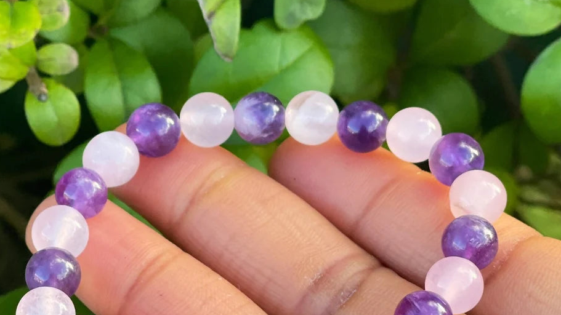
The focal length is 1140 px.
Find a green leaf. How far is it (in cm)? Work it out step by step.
Pixel: (267, 64)
Opposite edges: (193, 74), (328, 57)
Size in pixels = sqrt((328 - 193)^2 + (74 - 57)^2) = 136 px
Real size: about 2.1 cm
Depth = focal length * real size / size in pixels = 1140 * 2.1 / 136 = 17.6 cm
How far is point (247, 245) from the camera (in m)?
0.174
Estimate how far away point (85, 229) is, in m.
0.169
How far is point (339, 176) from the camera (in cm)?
18.3
